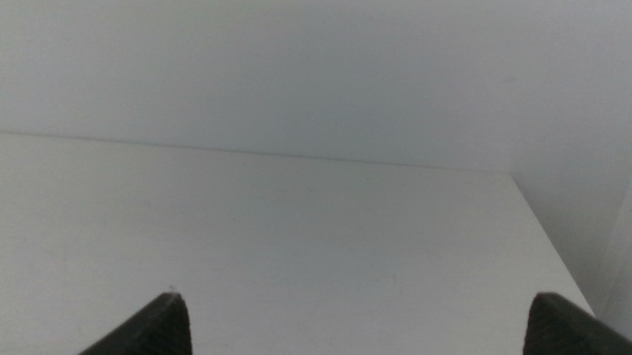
Distance of the surface at (230,269) from the lens? -> Approx. 44.5 centimeters.
Distance of the surface at (614,268) from the lens? -> Approx. 65.2 centimeters.
Distance of the surface at (45,232) from the lens? -> Approx. 47.1 centimeters.
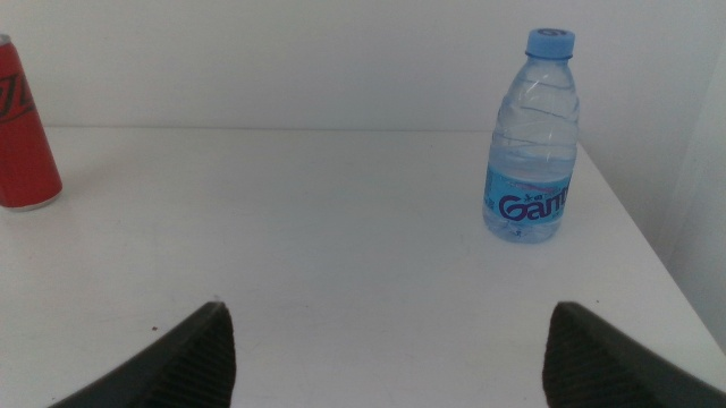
Distance of the surface at (277,105) from the lens? -> Approx. 62.5 centimeters.
Distance of the surface at (369,381) from the lens? -> Approx. 30.9 centimeters.
Distance of the surface at (120,61) from the lens? -> Approx. 60.7 centimeters.
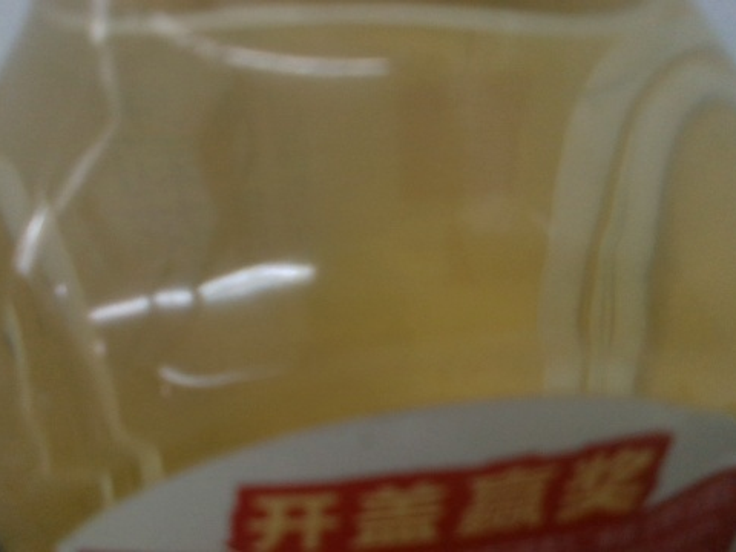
Distance of the surface at (258,500) from the lens? -> Approx. 9.2 centimeters.
Distance of the surface at (554,491) from the lens? -> Approx. 10.6 centimeters.
Distance of the surface at (134,526) from the lens? -> Approx. 8.8 centimeters.
